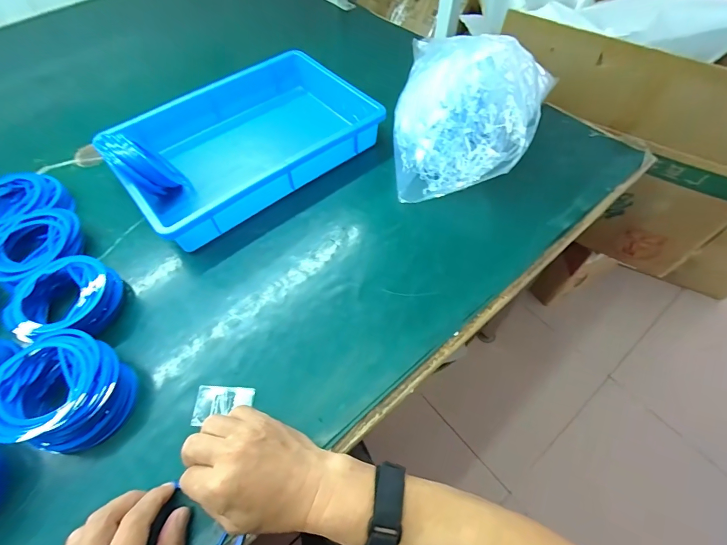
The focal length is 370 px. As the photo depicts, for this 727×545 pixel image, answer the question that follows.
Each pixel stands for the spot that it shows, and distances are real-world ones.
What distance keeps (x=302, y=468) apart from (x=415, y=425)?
80.1 cm

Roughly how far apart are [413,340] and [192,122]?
0.506 m

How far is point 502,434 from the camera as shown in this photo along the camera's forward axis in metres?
1.083

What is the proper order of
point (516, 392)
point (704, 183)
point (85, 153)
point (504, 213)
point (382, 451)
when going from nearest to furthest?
point (504, 213) → point (85, 153) → point (704, 183) → point (382, 451) → point (516, 392)

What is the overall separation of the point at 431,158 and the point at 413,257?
162 millimetres

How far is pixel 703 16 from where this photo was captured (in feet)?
2.492

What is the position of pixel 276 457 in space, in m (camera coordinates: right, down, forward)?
(-0.074, 0.158, 0.312)

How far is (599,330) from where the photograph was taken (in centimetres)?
120.2

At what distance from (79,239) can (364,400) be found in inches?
17.07

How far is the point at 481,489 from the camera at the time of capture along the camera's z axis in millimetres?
1007

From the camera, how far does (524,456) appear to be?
41.90 inches

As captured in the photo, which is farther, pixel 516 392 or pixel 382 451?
pixel 516 392

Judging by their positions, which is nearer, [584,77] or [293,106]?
[293,106]

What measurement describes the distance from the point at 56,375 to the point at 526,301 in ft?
4.089

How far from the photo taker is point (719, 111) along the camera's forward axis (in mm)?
667

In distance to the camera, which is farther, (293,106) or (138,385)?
(293,106)

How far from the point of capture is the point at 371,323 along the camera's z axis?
1.403 feet

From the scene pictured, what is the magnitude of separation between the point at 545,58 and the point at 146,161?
0.779 m

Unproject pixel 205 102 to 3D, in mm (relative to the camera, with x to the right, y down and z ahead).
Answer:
(-268, -288, 621)

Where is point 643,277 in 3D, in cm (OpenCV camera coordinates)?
(97.1, 1.9, 126.9)

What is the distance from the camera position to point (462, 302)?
0.445m

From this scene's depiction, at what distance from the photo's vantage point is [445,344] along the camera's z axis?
1.374 ft

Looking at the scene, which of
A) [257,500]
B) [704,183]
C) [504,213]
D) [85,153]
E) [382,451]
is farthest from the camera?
[382,451]
